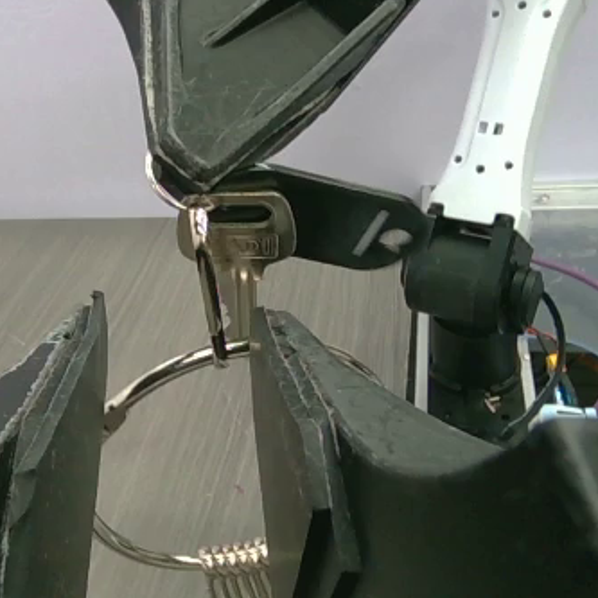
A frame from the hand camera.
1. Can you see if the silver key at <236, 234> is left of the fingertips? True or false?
False
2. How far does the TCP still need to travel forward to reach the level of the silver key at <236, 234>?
1.0 centimetres
